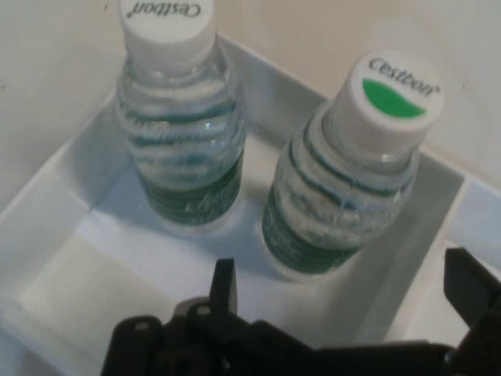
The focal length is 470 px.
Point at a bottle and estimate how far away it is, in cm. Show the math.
Location: (347, 168)
Edges: (298, 129), (405, 200)
Apparent size = √((405 − 298)² + (200 − 129)²) = 128 px
Real size ≈ 5.4 cm
Distance = focal length × real size ÷ apparent size = 470 × 5.4 ÷ 128 = 19.8 cm
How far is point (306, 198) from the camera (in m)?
0.203
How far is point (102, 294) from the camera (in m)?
0.311
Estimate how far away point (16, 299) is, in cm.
30.5
